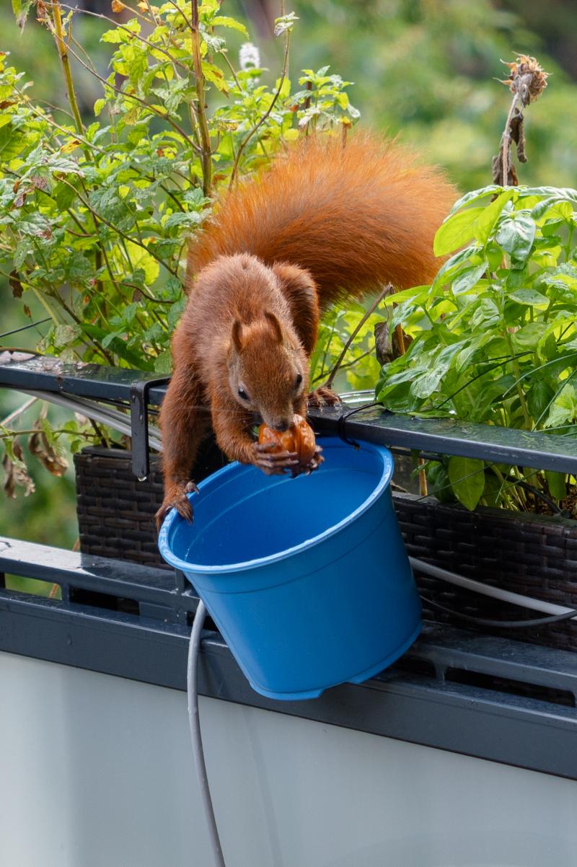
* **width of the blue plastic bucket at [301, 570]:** 15 cm
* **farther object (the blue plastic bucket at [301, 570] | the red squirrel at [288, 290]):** The red squirrel
